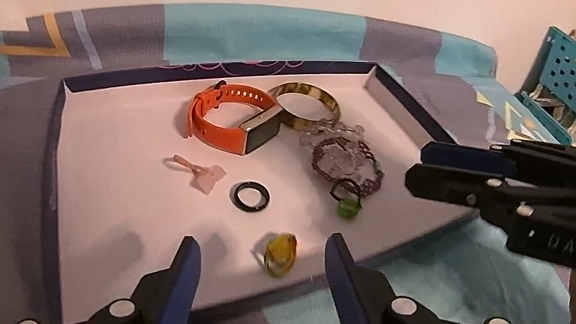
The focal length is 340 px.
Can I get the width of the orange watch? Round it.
7 centimetres.
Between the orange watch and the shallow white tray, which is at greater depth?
The orange watch.
